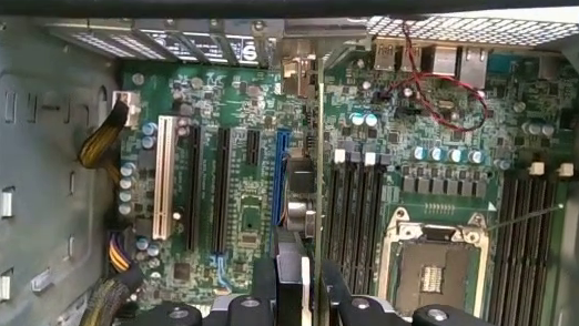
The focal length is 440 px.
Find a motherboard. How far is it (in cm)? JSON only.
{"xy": [432, 221], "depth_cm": 31.3}
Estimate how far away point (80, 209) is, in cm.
27.4
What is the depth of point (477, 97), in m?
0.30
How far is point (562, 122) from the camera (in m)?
0.31
